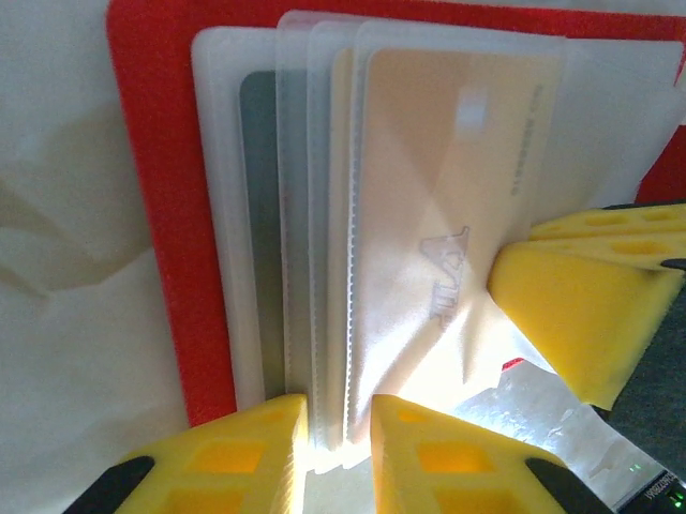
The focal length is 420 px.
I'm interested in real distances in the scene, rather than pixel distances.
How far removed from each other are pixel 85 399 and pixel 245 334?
0.031 m

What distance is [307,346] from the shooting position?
85mm

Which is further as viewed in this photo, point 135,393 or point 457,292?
point 457,292

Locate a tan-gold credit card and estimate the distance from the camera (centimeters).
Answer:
(450,171), 8.5 centimeters

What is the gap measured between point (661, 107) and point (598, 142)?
0.035 metres

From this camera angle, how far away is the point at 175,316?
7.3 cm

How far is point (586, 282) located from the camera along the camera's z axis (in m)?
0.087

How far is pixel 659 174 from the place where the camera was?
144 mm

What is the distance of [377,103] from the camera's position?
0.068m

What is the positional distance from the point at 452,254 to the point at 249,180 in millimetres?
50

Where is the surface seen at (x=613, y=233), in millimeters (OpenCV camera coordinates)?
(68, -7, 103)

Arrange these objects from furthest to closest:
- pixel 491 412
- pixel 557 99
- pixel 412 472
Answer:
pixel 491 412 → pixel 557 99 → pixel 412 472

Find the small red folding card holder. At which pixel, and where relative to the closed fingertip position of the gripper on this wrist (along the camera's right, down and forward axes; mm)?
(161,214), offset (-28, -41, -28)

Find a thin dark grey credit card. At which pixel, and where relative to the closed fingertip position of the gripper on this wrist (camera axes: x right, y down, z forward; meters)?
(261, 214), offset (-0.013, -0.042, -0.024)

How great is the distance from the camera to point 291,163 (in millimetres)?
69

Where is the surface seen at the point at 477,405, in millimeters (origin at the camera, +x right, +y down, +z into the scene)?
(50, 51, 148)

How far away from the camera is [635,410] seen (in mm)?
85

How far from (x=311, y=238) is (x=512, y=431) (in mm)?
142

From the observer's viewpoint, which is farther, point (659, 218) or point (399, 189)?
point (659, 218)

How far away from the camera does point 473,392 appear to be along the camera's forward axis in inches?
4.97
